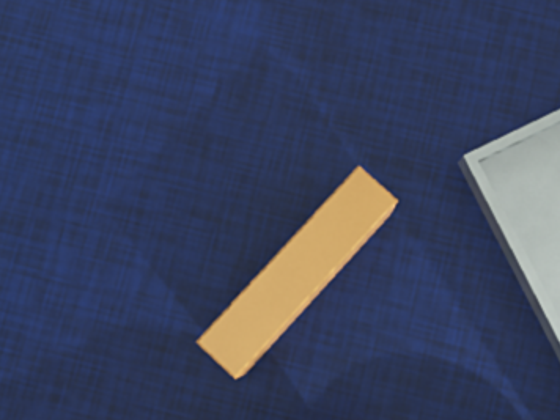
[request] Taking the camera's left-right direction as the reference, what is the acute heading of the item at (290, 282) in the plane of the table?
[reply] approximately 47°
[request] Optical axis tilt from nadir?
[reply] approximately 10°
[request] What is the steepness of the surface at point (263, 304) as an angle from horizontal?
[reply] approximately 0°
